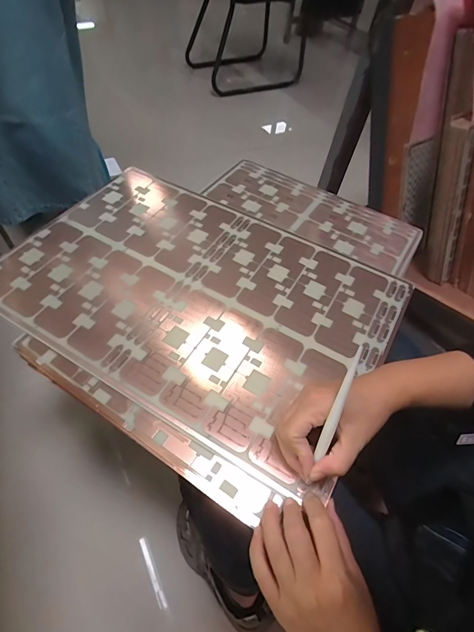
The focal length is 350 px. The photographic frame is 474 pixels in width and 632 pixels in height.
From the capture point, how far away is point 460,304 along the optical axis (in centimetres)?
71.1

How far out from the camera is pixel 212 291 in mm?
462

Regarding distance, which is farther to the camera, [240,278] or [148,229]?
[148,229]

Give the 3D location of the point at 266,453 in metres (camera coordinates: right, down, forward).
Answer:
(0.029, 0.139, 0.339)

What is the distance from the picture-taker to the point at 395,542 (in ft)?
1.212

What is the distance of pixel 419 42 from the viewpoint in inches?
23.96

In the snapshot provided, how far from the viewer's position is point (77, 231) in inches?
20.24

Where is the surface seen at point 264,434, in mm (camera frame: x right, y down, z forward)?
(28, 124, 354)

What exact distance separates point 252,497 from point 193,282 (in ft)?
0.901

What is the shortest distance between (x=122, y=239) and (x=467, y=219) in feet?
2.081

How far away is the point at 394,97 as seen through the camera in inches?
25.96

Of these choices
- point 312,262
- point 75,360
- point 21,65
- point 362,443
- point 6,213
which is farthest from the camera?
point 6,213

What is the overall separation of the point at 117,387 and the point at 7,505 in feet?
1.968

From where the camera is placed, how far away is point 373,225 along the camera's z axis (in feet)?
1.898

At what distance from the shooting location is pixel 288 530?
268mm

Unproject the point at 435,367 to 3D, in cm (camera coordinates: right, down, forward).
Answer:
(19.2, 5.1, 34.0)

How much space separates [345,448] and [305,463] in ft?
0.128

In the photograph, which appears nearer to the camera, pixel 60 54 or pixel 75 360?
pixel 75 360

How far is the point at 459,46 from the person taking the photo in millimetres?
664

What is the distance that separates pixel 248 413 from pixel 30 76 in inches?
28.14

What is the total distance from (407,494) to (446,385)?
8.29 inches

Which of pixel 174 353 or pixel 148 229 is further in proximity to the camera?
pixel 148 229

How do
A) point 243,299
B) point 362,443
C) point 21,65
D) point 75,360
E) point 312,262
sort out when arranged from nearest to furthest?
point 362,443, point 75,360, point 243,299, point 312,262, point 21,65
